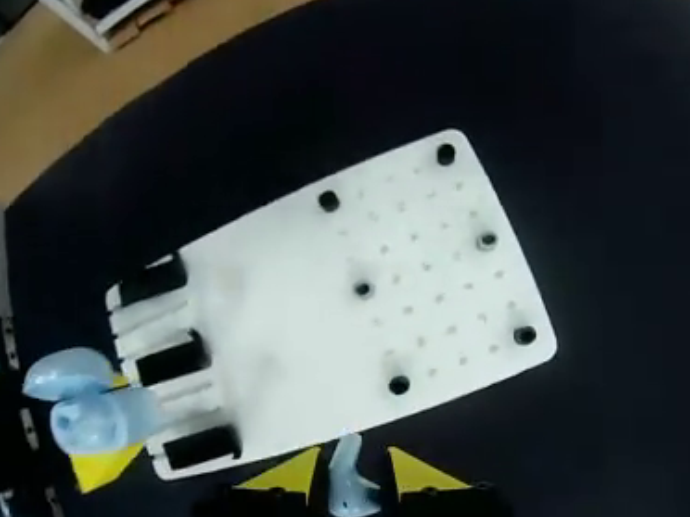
Between the board seen at <340, 304> and the case seen at <84, 406>, the object deeper in the scene is the board.
The distance between the lens and the spot at pixel <106, 328> is 28.1 cm.
Of the spot at pixel <158, 154> and the spot at pixel <572, 317>, the more remote from the camera is the spot at pixel <158, 154>.
Going straight from the spot at pixel <158, 154> to the spot at pixel <572, 317> covers 33.8 cm.
The spot at pixel <523, 230> has a depth from the camera of 23.1 cm.
